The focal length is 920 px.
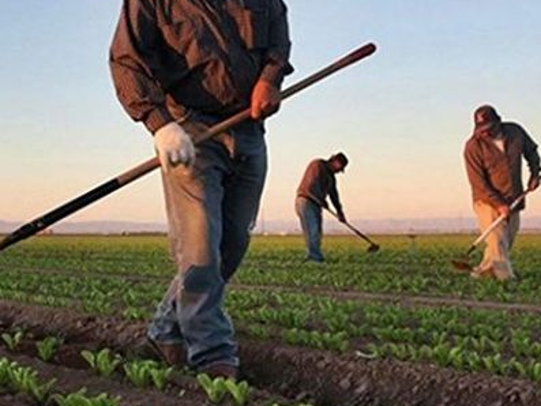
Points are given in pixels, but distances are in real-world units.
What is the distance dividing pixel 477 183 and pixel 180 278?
296 inches

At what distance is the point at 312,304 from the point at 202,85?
4.12 metres

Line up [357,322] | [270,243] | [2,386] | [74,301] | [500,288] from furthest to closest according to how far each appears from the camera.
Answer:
[270,243] → [500,288] → [74,301] → [357,322] → [2,386]

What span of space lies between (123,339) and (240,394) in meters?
2.48

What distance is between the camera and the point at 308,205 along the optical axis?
17.4m

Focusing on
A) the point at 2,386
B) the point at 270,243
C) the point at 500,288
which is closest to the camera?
the point at 2,386

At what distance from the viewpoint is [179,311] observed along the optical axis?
4.76m

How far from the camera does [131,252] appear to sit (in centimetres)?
2419

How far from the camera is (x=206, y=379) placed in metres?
4.14

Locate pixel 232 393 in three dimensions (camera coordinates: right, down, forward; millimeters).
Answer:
(-168, 836, 4017)

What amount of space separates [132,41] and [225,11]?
1.66ft

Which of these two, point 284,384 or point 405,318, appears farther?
point 405,318

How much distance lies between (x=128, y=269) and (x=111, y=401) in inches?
484

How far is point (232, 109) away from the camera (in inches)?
192

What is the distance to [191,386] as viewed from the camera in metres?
4.34

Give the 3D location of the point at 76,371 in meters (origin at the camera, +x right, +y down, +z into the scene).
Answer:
(-1.02, 0.88, 4.80)

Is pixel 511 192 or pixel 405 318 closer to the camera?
pixel 405 318

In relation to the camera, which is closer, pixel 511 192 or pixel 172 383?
pixel 172 383

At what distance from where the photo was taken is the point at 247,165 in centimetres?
493

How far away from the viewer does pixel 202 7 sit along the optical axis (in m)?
4.70

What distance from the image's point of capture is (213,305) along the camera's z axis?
4.72 m

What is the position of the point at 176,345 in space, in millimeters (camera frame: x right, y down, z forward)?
(-528, 800, 5131)

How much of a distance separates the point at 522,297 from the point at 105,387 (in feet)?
20.1
